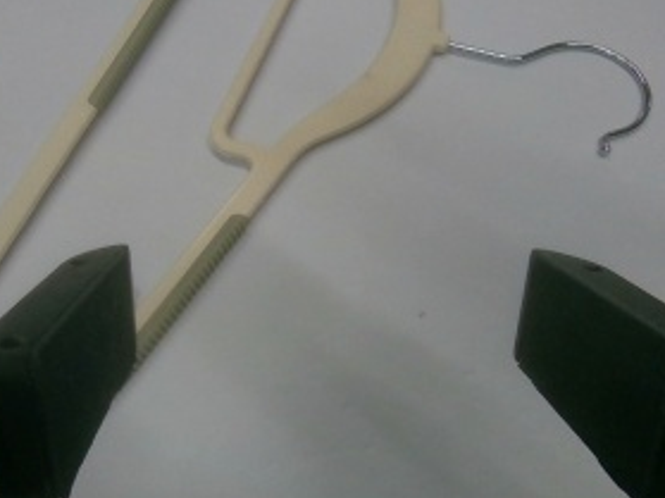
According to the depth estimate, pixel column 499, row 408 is 6.3 in from the camera.
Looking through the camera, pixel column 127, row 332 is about 3.5 in away.
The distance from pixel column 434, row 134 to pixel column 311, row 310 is 3.3 in.
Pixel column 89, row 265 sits 3.3 in from the camera.
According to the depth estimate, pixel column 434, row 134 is 7.9 in from the camera.
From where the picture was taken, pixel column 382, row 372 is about 6.4 in away.
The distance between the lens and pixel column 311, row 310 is 6.7 in.
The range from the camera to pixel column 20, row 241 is 6.9 in.
